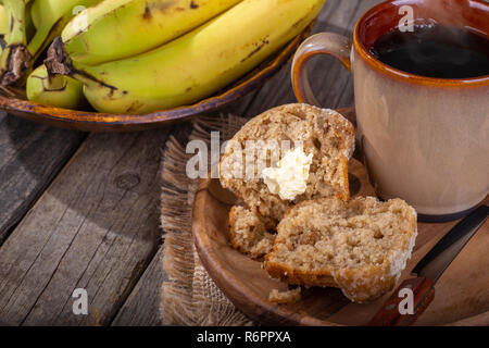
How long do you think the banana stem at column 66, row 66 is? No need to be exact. ~5 cm
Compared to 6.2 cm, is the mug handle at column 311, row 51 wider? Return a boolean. false
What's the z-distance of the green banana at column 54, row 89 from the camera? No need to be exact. ~60 cm
